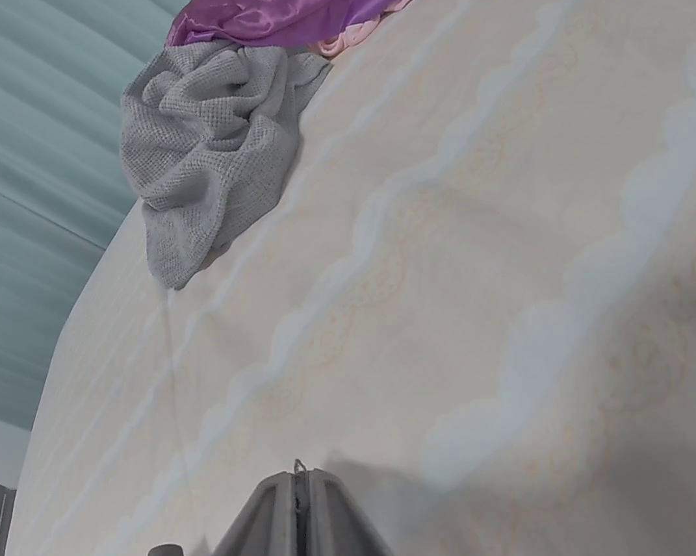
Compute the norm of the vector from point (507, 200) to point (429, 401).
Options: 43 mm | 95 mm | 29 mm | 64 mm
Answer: 64 mm
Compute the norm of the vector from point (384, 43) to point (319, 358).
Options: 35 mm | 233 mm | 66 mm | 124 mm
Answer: 233 mm
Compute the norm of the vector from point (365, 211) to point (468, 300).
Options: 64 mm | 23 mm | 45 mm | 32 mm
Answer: 64 mm
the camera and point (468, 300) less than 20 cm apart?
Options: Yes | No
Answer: Yes
